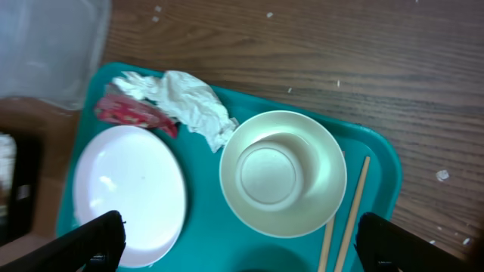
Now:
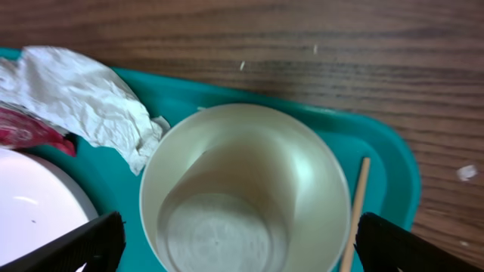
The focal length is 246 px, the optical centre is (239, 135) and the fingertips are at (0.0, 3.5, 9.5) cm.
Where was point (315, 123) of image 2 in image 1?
[334, 130]
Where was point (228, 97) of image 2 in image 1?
[278, 108]
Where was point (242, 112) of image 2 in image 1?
[285, 115]
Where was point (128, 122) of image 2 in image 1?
[215, 118]
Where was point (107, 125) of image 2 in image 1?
[203, 118]
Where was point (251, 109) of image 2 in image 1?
[292, 115]
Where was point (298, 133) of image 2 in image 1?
[321, 133]
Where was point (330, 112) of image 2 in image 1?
[345, 124]
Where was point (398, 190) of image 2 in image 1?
[388, 181]
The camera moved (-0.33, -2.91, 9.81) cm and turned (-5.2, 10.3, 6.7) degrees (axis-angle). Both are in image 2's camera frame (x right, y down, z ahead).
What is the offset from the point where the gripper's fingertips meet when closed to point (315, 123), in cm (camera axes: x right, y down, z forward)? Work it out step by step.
Match in image 1: (334, 130)
Lens distortion: small
With the camera's turn undone = (334, 130) rotated by (5.2, -10.3, -6.7) degrees = (284, 100)
Shift in x = 284 - 315 = -31 px
Pixels from centre = 284 - 239 = 45 px
Depth = (focal length × move right - pixels from centre × move ahead) / shift = (246 × (-0.33) - 45 × 9.81) / (-31) = (-81.18 - 441.45) / (-31) = -522.63 / (-31) = 16.9 cm
Right of the camera = (x - centre x) × depth / focal length = (315 - 239) × 16.9 / 246 = 5.2 cm
Down from the camera = (y - centre y) × depth / focal length = (123 - 135) × 16.9 / 246 = -0.8 cm
Offset = (right, down, depth) - fingertips = (5.2, -0.8, 16.9) - (0.0, 3.5, 9.5) = (5.2, -4.3, 7.4) cm
Between the fingers? no
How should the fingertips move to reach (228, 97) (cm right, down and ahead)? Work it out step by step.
Match in image 1: (278, 108)
Lens distortion: small
With the camera's turn undone = (278, 108) rotated by (5.2, -10.3, -6.7) degrees = (229, 84)
Shift in y = 84 - 97 = -13 px
Pixels from centre = 84 - 135 = -51 px
Depth = (focal length × move down - pixels from centre × move ahead) / shift = (246 × (-2.91) - (-51) × 9.81) / (-13) = (-715.86 - (-500.31)) / (-13) = -215.55 / (-13) = 16.6 cm
Right of the camera = (x - centre x) × depth / focal length = (228 - 239) × 16.6 / 246 = -0.7 cm
Down from the camera = (y - centre y) × depth / focal length = (97 - 135) × 16.6 / 246 = -2.6 cm
Offset = (right, down, depth) - fingertips = (-0.7, -2.6, 16.6) - (0.0, 3.5, 9.5) = (-0.7, -6.1, 7.1) cm
Between the fingers? no
